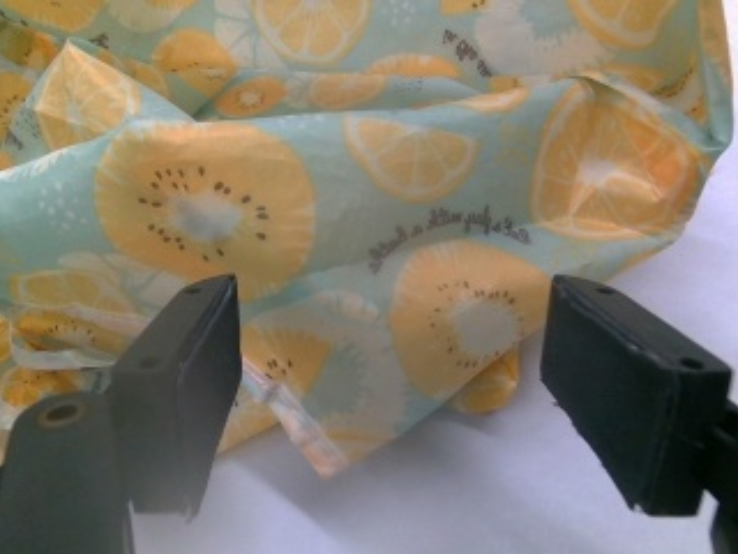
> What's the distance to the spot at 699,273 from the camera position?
19cm from the camera.
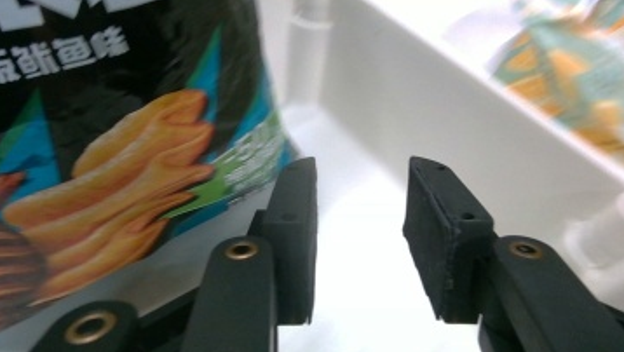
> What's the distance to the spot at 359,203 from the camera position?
20cm from the camera.
